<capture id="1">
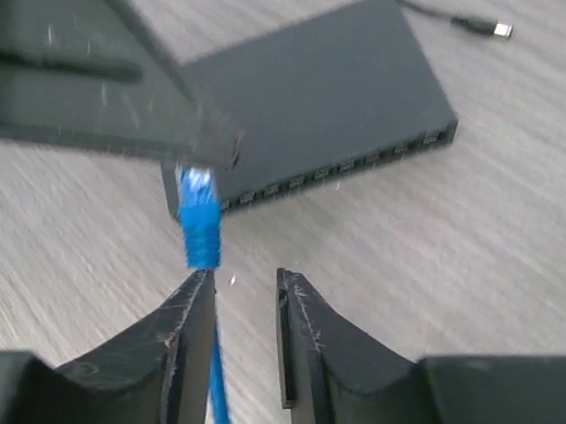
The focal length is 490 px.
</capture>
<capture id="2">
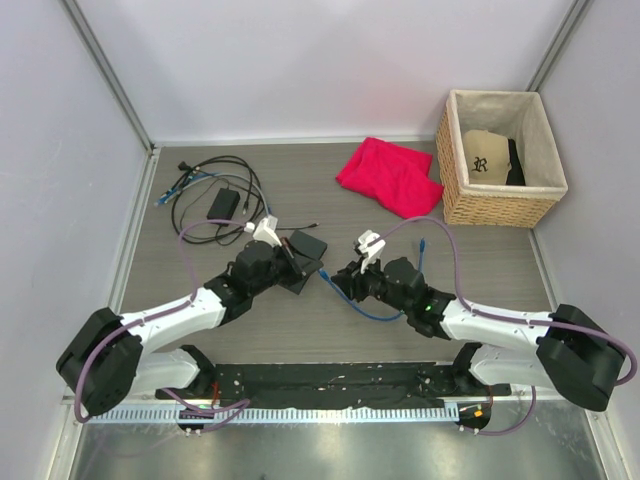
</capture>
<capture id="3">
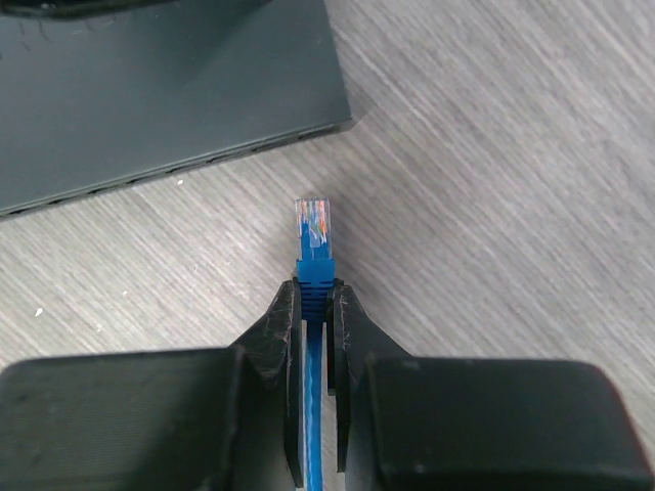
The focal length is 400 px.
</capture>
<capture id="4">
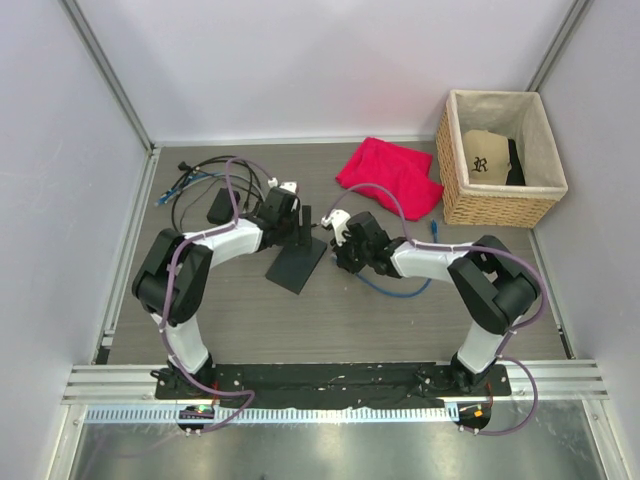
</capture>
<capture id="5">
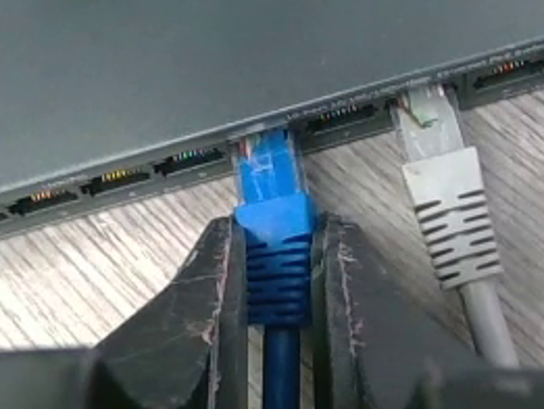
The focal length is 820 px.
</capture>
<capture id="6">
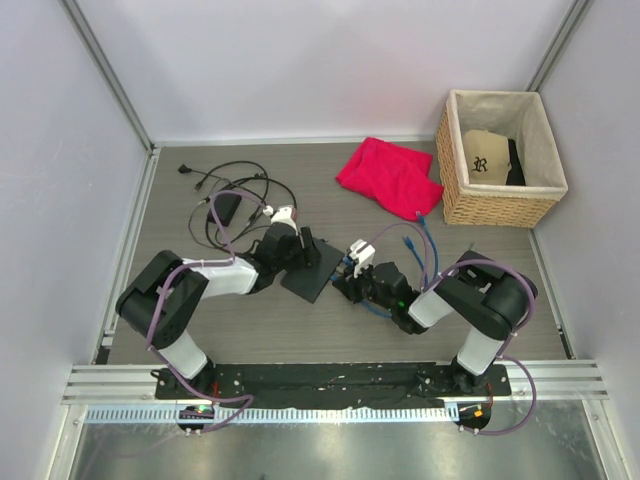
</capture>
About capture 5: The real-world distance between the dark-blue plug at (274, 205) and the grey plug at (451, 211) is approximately 2.9 centimeters.
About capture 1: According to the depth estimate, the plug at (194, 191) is 15.5 centimeters from the camera.
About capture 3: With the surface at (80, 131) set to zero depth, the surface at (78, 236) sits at 2.9 centimeters.
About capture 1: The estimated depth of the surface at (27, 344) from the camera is 27.2 centimeters.
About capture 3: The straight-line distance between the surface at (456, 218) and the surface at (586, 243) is 5.1 centimeters.
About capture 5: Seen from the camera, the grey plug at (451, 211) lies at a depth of 13.4 centimeters.
